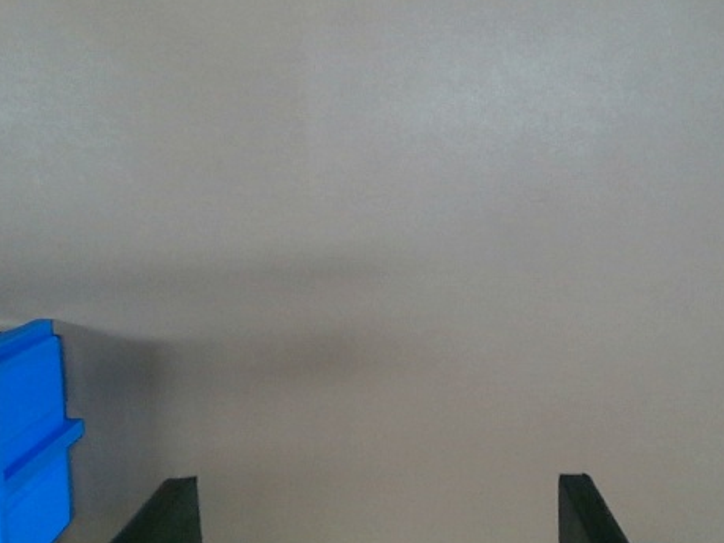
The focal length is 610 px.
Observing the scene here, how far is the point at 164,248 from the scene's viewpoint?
681 mm

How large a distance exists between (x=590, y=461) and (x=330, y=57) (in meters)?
0.534

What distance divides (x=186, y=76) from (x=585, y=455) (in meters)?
0.604

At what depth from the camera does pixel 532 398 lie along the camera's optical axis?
0.678 m

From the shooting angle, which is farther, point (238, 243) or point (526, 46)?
point (238, 243)

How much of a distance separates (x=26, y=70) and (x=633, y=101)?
2.074 feet

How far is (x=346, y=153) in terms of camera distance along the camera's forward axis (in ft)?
2.122

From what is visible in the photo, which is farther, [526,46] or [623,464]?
[623,464]

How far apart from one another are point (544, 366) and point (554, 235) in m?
0.148

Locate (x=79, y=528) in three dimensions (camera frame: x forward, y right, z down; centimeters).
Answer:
(74.7, -32.9, 30.0)

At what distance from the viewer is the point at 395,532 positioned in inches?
28.34

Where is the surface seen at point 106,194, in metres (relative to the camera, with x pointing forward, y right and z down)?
(0.675, -0.271, -0.082)

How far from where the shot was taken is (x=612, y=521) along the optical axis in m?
0.119

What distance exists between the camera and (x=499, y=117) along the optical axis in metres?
0.627

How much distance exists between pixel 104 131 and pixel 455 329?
0.427m

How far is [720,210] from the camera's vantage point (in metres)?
0.624

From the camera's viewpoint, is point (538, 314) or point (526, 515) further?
point (526, 515)

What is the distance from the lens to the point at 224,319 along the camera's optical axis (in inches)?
27.14

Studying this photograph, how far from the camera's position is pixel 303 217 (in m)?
0.662

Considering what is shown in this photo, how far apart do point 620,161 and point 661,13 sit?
0.510 ft

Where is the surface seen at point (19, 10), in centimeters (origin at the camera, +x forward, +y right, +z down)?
(64.8, -34.7, -26.6)
